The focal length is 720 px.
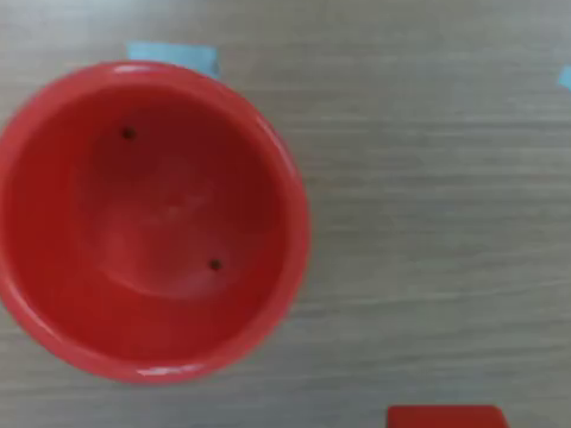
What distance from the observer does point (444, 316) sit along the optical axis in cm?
30.0

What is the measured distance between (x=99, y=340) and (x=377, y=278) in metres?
0.118

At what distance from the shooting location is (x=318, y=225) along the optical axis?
29.1cm

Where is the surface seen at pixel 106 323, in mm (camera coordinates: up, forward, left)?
(-37, 242, 59)

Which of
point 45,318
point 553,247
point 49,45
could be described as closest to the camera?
point 45,318

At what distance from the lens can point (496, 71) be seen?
0.284 meters

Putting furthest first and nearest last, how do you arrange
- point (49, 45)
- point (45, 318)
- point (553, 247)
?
point (553, 247)
point (49, 45)
point (45, 318)

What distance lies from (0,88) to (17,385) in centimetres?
11.8

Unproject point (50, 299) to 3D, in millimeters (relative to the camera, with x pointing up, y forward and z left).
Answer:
(-27, 229, 73)

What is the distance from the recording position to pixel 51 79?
278 mm

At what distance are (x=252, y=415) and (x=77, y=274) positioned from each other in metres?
0.098

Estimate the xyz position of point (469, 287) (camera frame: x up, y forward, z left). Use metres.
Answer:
(-0.030, 0.298, -0.076)

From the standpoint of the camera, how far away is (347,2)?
10.91 inches

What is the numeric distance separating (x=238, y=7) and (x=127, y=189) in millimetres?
80

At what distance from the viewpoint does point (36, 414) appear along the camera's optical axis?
299mm

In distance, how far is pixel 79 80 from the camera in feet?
0.679

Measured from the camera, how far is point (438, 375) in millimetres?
304

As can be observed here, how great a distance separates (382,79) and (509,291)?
0.102 meters

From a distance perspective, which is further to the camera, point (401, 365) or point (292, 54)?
point (401, 365)

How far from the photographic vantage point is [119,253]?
0.282 meters

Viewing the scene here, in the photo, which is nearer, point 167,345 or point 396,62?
point 167,345

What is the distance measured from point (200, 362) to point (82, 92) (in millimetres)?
86
